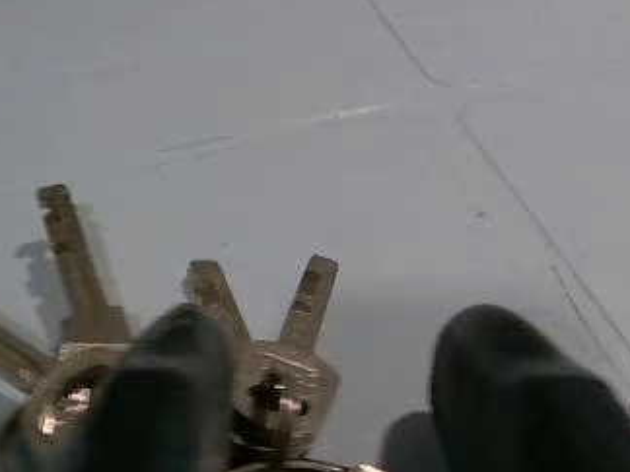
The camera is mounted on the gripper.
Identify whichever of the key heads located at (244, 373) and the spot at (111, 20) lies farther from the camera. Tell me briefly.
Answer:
Probably the spot at (111, 20).
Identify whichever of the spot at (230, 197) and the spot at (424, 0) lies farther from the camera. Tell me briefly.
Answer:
Probably the spot at (424, 0).
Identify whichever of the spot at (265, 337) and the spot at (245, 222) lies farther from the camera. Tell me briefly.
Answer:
Probably the spot at (245, 222).
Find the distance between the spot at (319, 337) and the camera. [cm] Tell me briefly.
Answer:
I'd say 12.4 cm.
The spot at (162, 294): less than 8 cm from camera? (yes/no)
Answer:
no
